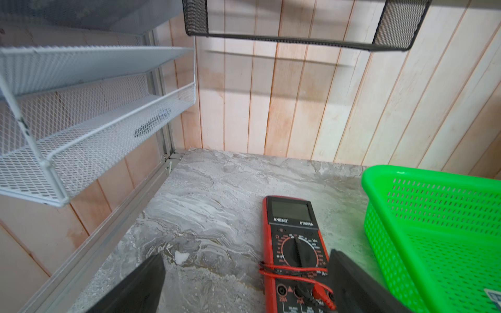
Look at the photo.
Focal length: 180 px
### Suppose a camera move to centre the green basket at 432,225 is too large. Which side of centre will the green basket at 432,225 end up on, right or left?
left

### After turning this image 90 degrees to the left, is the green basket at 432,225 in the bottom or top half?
top

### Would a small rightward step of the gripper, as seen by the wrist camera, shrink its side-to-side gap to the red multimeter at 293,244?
yes

